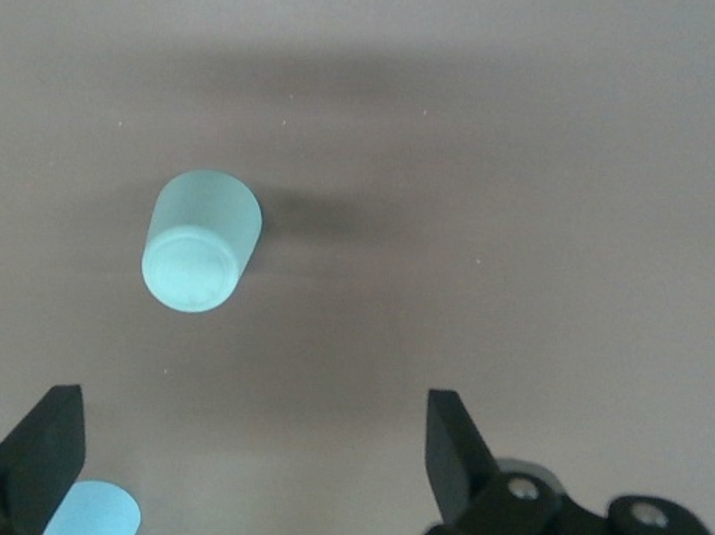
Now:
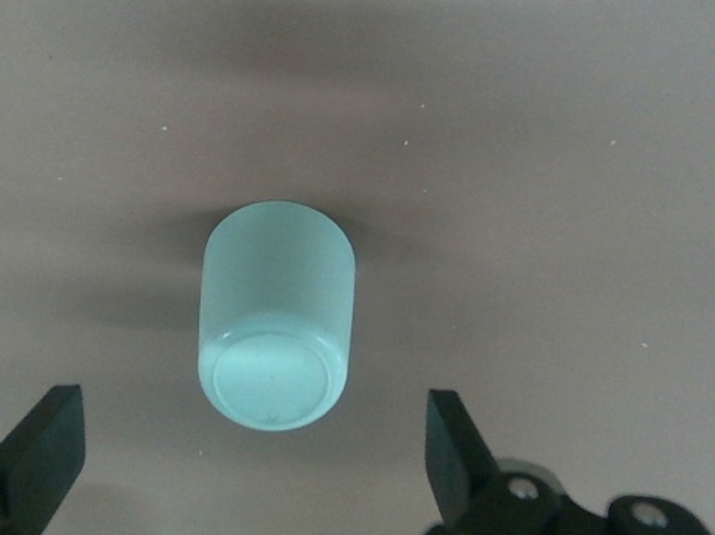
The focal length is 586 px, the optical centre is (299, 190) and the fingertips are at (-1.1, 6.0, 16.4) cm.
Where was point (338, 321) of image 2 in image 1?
[236, 239]
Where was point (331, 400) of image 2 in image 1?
[228, 287]
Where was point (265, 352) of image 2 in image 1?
[183, 253]
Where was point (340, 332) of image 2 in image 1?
[236, 245]
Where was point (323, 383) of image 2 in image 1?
[223, 275]
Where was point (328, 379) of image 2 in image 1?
[226, 273]
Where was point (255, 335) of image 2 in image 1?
[176, 241]
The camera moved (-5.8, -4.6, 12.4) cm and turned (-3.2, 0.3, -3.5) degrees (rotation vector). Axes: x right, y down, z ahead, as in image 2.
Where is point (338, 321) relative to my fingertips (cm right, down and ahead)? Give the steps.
Match in image 1: (236, 239)
Lens distortion: small
Without the rotation = (236, 239) rotated by (3.2, -0.3, 3.5) degrees = (231, 202)
Disparity in y = 202 - 321 = -119 px
Pixels from centre = 202 - 190 = 12 px
Depth = (focal length × move down - pixels from centre × move ahead) / disparity = (586 × (-4.6) - 12 × 12.4) / (-119) = (-2695.6 - 148.8) / (-119) = -2844.4 / (-119) = 23.9 cm
Right of the camera = (x - centre x) × depth / focal length = (338 - 299) × 23.9 / 586 = 1.6 cm
Down from the camera = (y - centre y) × depth / focal length = (321 - 190) × 23.9 / 586 = 5.3 cm
Offset = (right, down, depth) - fingertips = (1.6, 5.3, 23.9) - (-1.1, 6.0, 16.4) = (2.7, -0.7, 7.5) cm
If I closed now, would that point be between the fingertips? no
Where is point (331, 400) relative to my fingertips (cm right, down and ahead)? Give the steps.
Match in image 1: (228, 287)
Lens distortion: small
Without the rotation = (228, 287) rotated by (3.2, -0.3, 3.5) degrees = (221, 249)
Disparity in y = 249 - 400 = -151 px
Pixels from centre = 249 - 190 = 59 px
Depth = (focal length × move down - pixels from centre × move ahead) / disparity = (586 × (-4.6) - 59 × 12.4) / (-151) = (-2695.6 - 731.6) / (-151) = -3427.2 / (-151) = 22.7 cm
Right of the camera = (x - centre x) × depth / focal length = (331 - 299) × 22.7 / 586 = 1.2 cm
Down from the camera = (y - centre y) × depth / focal length = (400 - 190) × 22.7 / 586 = 8.1 cm
Offset = (right, down, depth) - fingertips = (1.2, 8.1, 22.7) - (-1.1, 6.0, 16.4) = (2.3, 2.1, 6.3) cm
If I closed now, would that point be between the fingertips? no
